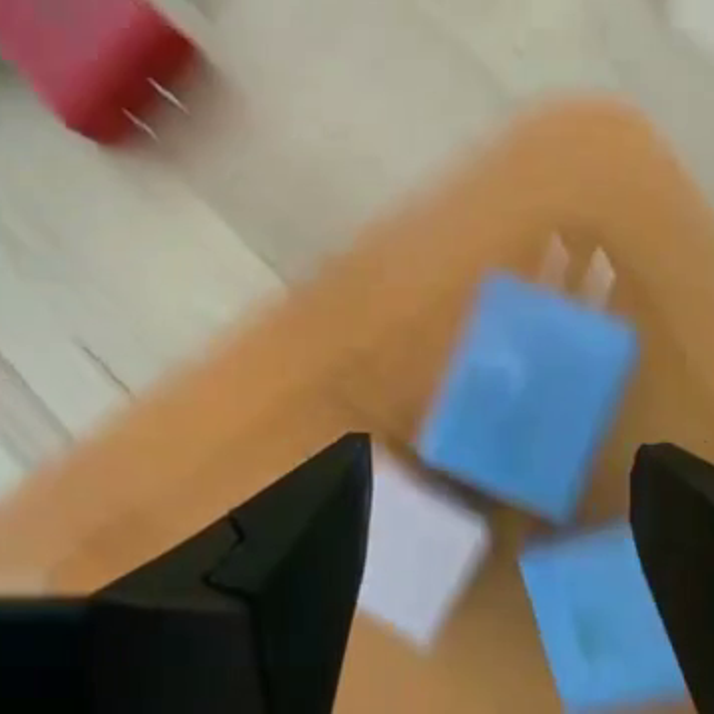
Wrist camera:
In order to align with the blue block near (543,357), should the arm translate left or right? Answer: The answer is right.
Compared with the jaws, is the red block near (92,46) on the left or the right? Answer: Left.
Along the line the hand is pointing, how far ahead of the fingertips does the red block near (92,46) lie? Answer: About 119 mm, forward only.
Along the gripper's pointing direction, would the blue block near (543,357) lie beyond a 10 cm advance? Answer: no
